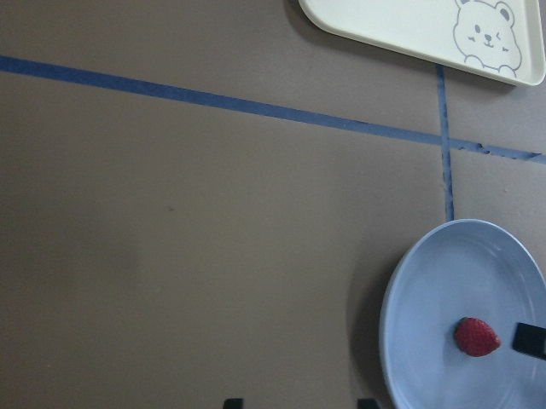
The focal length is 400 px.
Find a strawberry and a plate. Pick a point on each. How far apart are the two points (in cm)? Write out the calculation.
Strawberry: pixel (476, 338), depth ≈ 33.4 cm
Plate: pixel (469, 268), depth ≈ 36.4 cm
Offset across the image ≈ 5.5 cm
Depth offset = 36.4 − 33.4 = 3.0 cm
Total distance = √(offset across the image² + depth offset²) = √(5.5² + 3.0²) = 6.3 cm
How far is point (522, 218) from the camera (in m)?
0.41
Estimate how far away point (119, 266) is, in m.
0.25
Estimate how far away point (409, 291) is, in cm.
33.3
